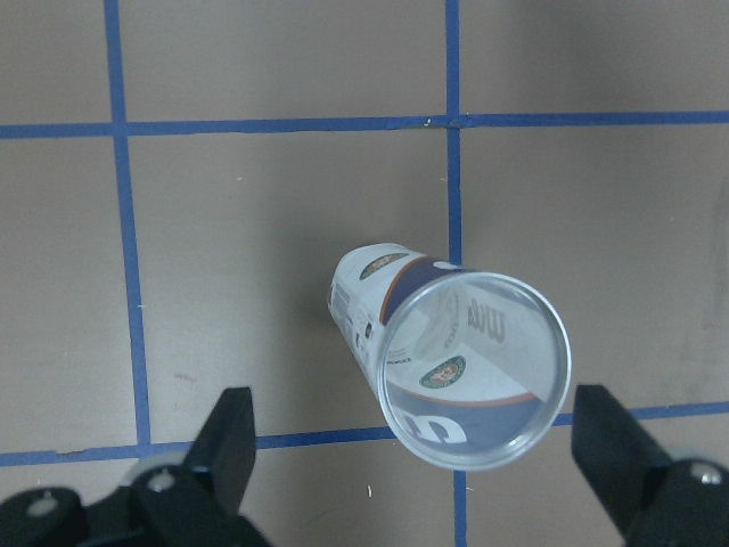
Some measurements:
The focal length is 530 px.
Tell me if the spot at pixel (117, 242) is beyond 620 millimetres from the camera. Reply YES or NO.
NO

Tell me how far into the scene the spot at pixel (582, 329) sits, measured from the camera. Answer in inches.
about 16.7 inches

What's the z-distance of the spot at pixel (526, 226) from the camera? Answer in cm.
about 41.2 centimetres

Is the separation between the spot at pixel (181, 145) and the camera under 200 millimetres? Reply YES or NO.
NO

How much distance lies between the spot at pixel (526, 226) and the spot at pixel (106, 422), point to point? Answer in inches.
about 13.7 inches

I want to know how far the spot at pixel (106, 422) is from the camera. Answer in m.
about 0.392 metres

